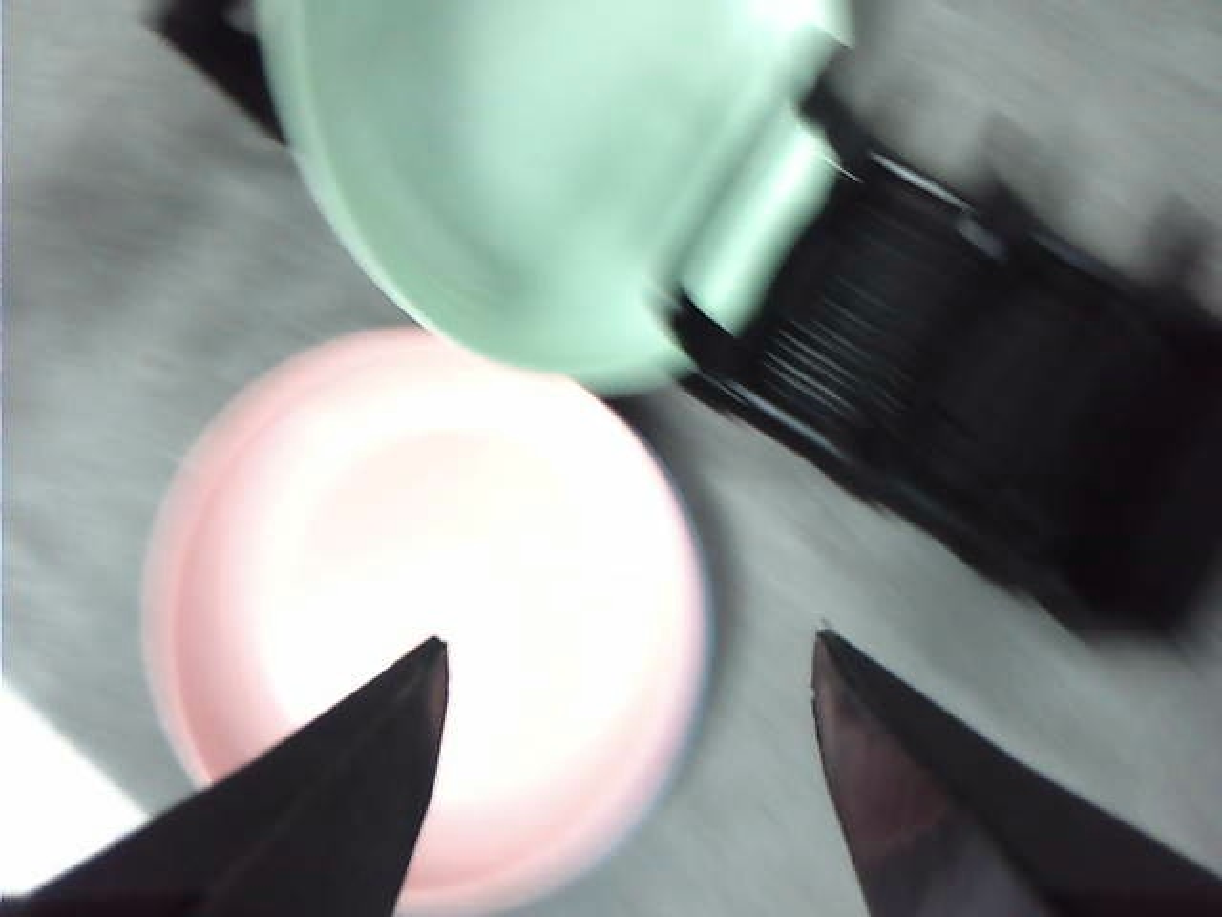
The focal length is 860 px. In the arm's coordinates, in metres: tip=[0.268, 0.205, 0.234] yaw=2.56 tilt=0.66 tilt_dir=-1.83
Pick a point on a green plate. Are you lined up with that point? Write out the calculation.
Green plate: at (527, 163)
Where the gripper would land if lowered straight down: (752, 671)
Error right in the image ≈ -0.066 m
Error up in the image ≈ 0.167 m
Image right, in the arm's axes = (cos(yaw), sin(yaw)) = (cos(2.56), sin(2.56)) = (-0.836, 0.549)
Image up, in the arm's axes = (-sin(yaw), cos(yaw)) = (-0.549, -0.836)
Move = error right · image right + error up · image up = -0.066 · (-0.836, 0.549) + 0.167 · (-0.549, -0.836) = (-0.037, -0.176) m
Target = tip + move = (0.268, 0.205) + (-0.037, -0.176) = (0.231, 0.029) m
Distance to move = √((-0.037)² + (-0.176)²) = 0.180 m
Lined up (within 0.02 m)? 0.180 ≥ 0.02, so no
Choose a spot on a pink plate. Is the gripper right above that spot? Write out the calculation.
Pink plate: at (396, 491)
Where the gripper would land if lowered straight down: (752, 671)
Error right in the image ≈ -0.140 m
Error up in the image ≈ 0.069 m
Image right, in the arm's axes = (cos(yaw), sin(yaw)) = (cos(2.56), sin(2.56)) = (-0.836, 0.549)
Image up, in the arm's axes = (-sin(yaw), cos(yaw)) = (-0.549, -0.836)
Move = error right · image right + error up · image up = -0.140 · (-0.836, 0.549) + 0.069 · (-0.549, -0.836) = (0.079, -0.135) m
Target = tip + move = (0.268, 0.205) + (0.079, -0.135) = (0.347, 0.070) m
Distance to move = √(0.079² + (-0.135)²) = 0.156 m
Lined up (within 0.02 m)? 0.156 ≥ 0.02, so no
